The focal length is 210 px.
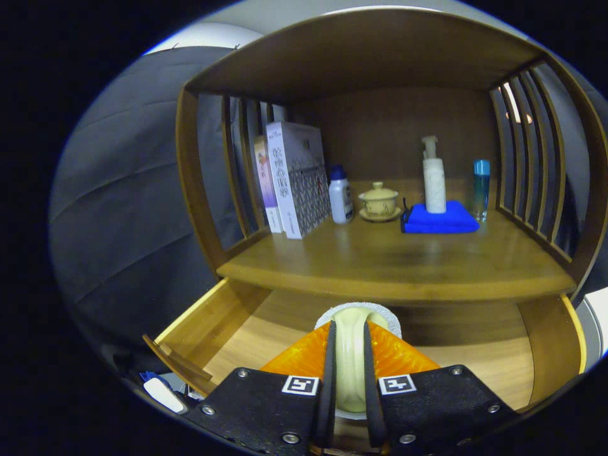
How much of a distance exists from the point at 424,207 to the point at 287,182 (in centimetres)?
29.6

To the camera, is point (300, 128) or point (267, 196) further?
point (267, 196)

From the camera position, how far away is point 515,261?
16.0cm

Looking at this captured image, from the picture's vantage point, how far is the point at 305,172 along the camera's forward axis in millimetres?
395

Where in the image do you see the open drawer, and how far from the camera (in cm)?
(240,335), 30.4 cm

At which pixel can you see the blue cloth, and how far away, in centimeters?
(441, 221), 29.7 centimeters

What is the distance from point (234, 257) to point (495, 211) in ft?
1.901

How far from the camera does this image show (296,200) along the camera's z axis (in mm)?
372

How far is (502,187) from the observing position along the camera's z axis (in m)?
0.295

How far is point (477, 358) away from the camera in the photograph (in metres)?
0.139

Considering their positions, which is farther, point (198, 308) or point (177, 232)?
point (177, 232)

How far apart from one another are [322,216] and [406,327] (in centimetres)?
31.2

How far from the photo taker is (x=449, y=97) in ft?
0.955

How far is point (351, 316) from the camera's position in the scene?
0.440 feet

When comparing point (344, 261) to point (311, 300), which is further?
point (311, 300)

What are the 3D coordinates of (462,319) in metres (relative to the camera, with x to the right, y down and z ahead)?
(0.233, 0.163, 0.218)

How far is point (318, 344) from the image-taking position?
0.104 m

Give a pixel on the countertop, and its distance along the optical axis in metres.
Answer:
[392,265], 0.241 metres

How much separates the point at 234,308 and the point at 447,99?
666mm

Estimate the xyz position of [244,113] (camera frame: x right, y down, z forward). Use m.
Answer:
(-0.138, -0.270, 0.355)
